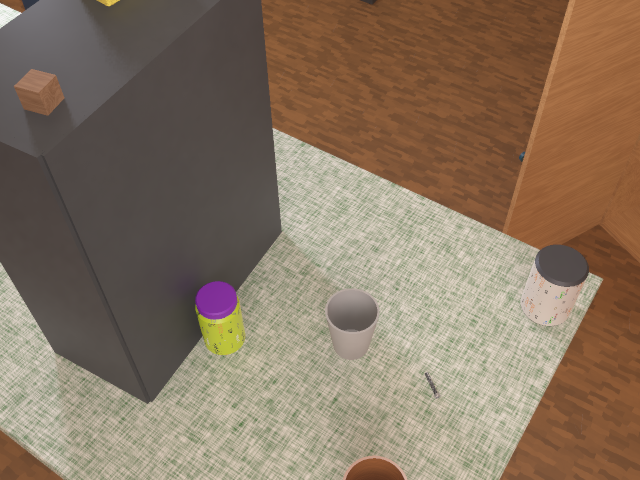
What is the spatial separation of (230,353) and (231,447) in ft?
0.458

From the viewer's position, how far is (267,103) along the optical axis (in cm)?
96.1

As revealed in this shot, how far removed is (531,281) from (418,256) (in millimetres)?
194

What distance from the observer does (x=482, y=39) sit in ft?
9.056

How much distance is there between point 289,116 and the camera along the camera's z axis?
249.4 centimetres

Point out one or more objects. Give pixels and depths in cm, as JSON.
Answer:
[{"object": "cup", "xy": [351, 318], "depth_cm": 103.8}, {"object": "cube", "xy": [39, 92], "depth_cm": 63.5}]

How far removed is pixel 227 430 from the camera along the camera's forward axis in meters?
0.962

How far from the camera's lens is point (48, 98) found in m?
0.648

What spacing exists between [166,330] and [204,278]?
0.091m

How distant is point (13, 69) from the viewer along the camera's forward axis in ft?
2.293

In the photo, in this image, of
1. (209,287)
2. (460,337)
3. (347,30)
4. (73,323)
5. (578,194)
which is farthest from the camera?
(347,30)

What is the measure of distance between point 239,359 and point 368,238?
0.979 ft

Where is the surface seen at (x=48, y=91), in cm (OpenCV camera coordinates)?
(-24.7, -13.5, 64.6)

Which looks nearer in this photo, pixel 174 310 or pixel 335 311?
pixel 174 310

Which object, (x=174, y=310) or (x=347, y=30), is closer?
(x=174, y=310)

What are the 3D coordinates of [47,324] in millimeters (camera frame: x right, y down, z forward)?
(-369, 114, 960)

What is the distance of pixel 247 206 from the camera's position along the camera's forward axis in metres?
1.026

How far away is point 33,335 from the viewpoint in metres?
1.062
